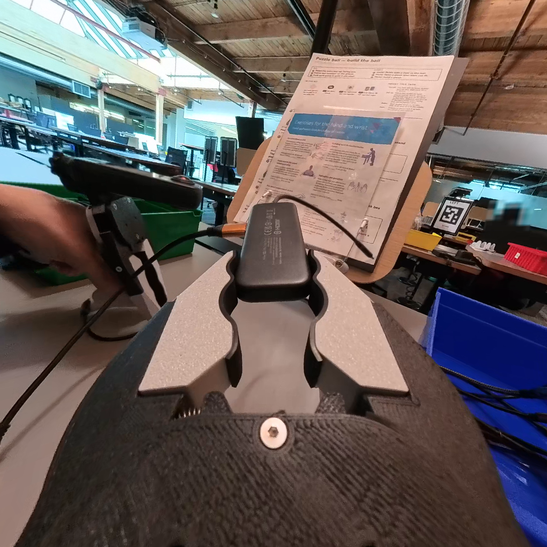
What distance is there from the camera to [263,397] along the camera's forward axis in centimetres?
23.8

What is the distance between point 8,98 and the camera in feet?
14.74

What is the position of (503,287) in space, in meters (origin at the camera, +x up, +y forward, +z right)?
(-0.079, 1.307, 1.311)

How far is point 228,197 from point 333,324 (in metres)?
2.35

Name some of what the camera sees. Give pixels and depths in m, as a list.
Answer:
- black USB hub (272, 236): 0.146 m
- blue bin (488, 340): 0.351 m
- orange-collared plug (233, 229): 0.173 m
- green bin (171, 224): 0.456 m

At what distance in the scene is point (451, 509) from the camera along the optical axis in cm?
4.0

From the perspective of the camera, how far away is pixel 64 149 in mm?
3919

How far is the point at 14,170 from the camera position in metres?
0.83

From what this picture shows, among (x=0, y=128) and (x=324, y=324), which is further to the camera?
(x=0, y=128)

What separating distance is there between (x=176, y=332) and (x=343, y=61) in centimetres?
66.6

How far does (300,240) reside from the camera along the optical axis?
0.14 m

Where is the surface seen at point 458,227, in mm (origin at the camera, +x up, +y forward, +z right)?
(410, 2059, 1663)

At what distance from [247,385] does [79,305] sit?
24.6cm

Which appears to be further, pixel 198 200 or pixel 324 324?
pixel 198 200

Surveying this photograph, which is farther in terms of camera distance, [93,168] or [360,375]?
[93,168]

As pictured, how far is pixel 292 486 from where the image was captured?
0.139ft

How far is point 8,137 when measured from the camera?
13.488 ft
